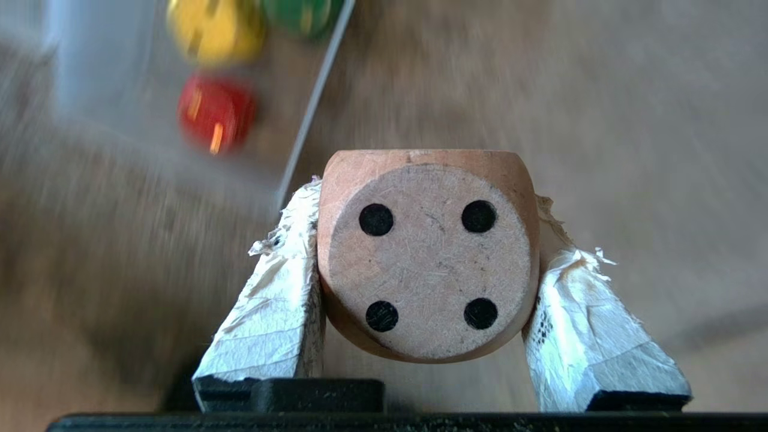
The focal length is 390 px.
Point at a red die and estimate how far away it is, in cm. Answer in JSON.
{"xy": [217, 104], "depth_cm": 32.1}
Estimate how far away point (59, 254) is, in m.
0.471
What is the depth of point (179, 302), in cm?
49.3
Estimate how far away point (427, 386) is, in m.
0.528
